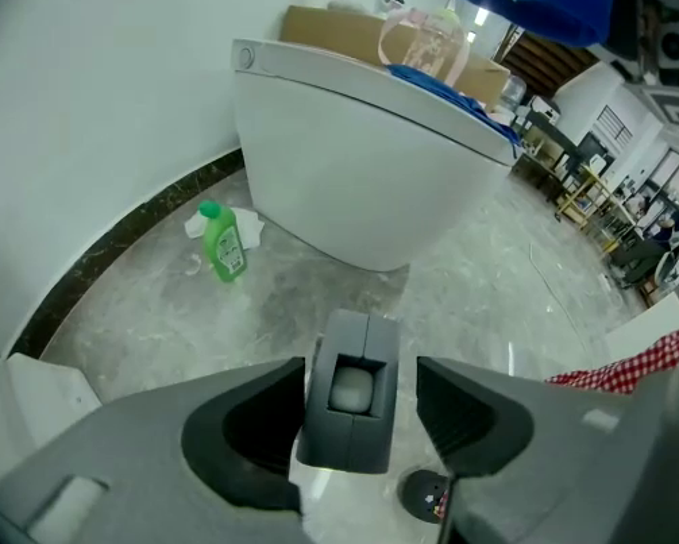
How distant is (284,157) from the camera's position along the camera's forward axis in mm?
433

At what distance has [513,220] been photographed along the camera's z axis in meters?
1.103

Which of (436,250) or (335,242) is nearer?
(335,242)

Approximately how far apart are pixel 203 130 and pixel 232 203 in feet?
0.907

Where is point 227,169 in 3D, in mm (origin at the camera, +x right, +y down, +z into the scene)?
(-469, -411, 739)

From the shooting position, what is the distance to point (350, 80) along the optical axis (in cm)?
25.3

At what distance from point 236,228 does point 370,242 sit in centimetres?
32.3

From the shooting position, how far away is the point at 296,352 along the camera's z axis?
465 millimetres

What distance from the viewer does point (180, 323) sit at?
44.3 centimetres

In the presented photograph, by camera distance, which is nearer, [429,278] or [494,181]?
[494,181]

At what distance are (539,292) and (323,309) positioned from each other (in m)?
1.045

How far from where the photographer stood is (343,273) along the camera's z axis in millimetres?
610

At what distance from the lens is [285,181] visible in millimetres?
488

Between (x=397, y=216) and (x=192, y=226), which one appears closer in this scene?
(x=397, y=216)

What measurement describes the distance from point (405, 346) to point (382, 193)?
394mm

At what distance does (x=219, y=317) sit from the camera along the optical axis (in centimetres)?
47.4

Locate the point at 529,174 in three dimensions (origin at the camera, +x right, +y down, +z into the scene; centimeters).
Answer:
(271.1, -139.5, 200.2)
